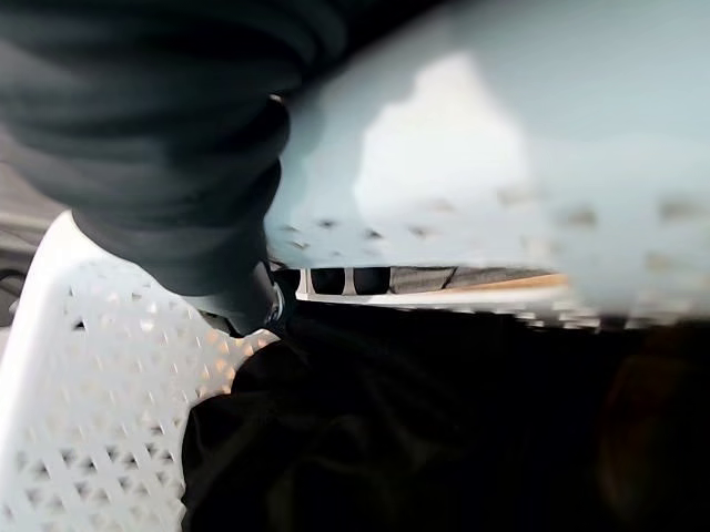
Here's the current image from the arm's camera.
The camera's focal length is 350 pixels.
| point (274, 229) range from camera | 0.09 m |
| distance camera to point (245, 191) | 0.06 m |
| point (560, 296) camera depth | 0.09 m |
